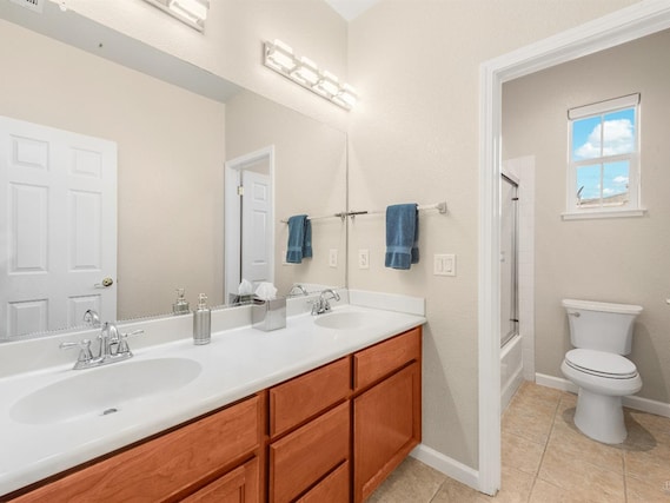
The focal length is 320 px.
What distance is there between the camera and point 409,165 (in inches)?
72.0

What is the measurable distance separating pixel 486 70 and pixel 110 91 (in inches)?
63.7

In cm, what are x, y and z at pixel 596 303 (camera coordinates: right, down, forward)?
(194, 39, 243)

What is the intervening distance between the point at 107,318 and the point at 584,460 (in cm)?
245

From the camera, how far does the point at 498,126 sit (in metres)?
1.57

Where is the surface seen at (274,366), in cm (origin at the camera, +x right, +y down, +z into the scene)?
(-19, 36, 101)

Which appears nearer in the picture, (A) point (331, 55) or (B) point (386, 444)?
(B) point (386, 444)

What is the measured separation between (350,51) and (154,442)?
2343 mm

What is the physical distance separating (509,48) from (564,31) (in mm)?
211

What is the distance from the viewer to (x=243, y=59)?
1.59m

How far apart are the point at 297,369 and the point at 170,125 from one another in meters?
1.11

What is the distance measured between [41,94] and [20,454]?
3.44ft

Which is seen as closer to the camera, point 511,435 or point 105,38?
point 105,38

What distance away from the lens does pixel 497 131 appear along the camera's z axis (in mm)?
1559

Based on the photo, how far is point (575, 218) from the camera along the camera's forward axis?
2.56m

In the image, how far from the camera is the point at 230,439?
33.6 inches

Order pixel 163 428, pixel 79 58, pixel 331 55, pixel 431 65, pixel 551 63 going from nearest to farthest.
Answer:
pixel 163 428 < pixel 79 58 < pixel 551 63 < pixel 431 65 < pixel 331 55

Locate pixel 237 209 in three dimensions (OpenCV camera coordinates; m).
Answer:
(-0.49, -0.21, 1.59)

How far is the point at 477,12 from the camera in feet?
5.22

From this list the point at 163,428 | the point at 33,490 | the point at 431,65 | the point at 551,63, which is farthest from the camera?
the point at 431,65

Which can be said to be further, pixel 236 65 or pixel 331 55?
pixel 331 55

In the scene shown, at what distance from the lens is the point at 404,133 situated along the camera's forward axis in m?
1.85

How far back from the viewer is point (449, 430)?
1.68 metres
